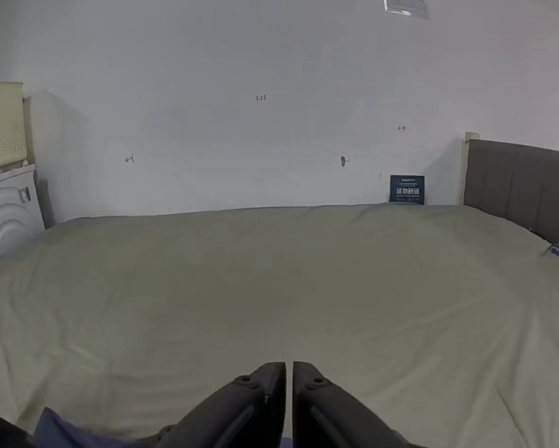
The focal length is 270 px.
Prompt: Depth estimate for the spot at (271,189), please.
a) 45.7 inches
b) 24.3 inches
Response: a)

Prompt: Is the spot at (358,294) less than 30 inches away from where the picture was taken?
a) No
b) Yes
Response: b)

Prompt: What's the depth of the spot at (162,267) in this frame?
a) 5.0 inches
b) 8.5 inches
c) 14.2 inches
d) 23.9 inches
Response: d)

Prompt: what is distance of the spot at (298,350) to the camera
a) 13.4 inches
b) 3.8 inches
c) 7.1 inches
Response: a)

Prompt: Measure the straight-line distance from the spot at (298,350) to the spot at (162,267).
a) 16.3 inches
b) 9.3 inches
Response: a)

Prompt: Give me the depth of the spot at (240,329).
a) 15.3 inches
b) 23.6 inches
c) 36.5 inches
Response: a)

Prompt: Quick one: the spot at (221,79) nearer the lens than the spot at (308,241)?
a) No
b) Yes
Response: a)

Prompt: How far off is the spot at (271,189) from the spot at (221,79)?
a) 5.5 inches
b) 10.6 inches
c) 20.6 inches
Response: c)

